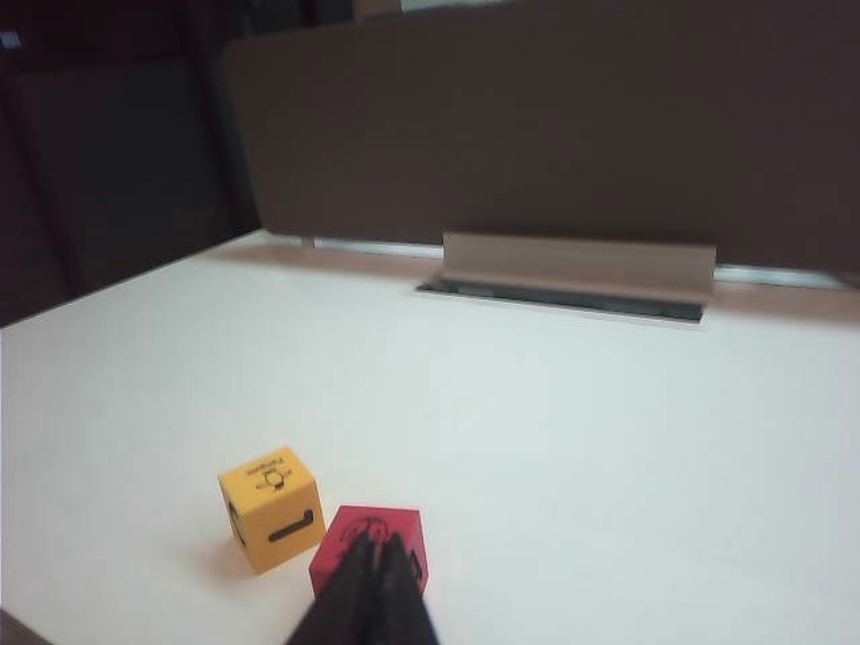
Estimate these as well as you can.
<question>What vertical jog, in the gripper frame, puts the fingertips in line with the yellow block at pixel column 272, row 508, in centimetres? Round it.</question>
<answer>The TCP, moving up or down in the gripper's frame to center on the yellow block at pixel column 272, row 508, needs to go 22 centimeters down.</answer>
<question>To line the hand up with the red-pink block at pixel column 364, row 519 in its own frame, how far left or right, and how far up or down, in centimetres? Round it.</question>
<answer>Move the gripper 4 centimeters to the left and 20 centimeters down.</answer>
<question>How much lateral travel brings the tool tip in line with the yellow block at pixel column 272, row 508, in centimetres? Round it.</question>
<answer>10 centimeters to the left, more or less.</answer>
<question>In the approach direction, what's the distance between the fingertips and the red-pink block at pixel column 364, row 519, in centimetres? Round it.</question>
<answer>About 18 centimeters along the axis.</answer>
